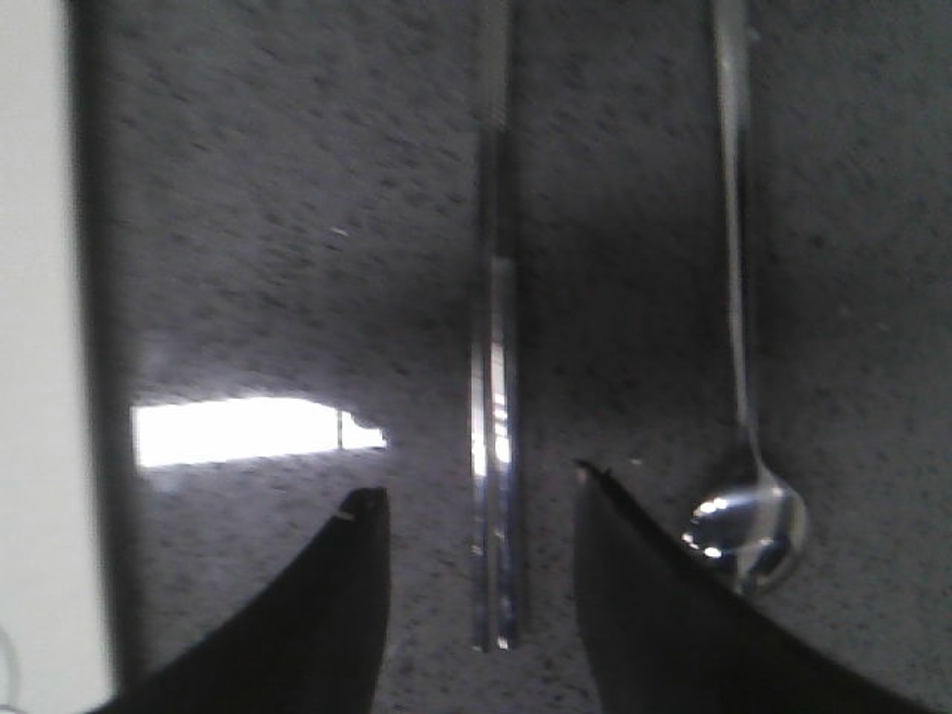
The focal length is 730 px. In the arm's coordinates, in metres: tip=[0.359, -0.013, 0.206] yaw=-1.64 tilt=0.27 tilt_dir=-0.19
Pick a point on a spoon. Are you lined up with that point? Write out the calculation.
Spoon: at (748, 528)
Spot straight below the gripper: (476, 425)
Error right in the image ~ 0.079 m
Error up in the image ~ -0.034 m
Image right, in the arm's axes = (cos(yaw), sin(yaw)) = (cos(-1.64), sin(-1.64)) = (-0.069, -0.998)
Image up, in the arm's axes = (-sin(yaw), cos(yaw)) = (0.998, -0.069)
Move = error right * image right + error up * image up = 0.079 * (-0.069, -0.998) + (-0.034) * (0.998, -0.069) = (-0.039, -0.076) m
New position = tip + move = (0.359, -0.013) + (-0.039, -0.076) = (0.320, -0.089) m
Distance to move = sqrt((-0.039)**2 + (-0.076)**2) = 0.085 m
Lined up (within 0.02 m)? 0.085 >= 0.02, so no
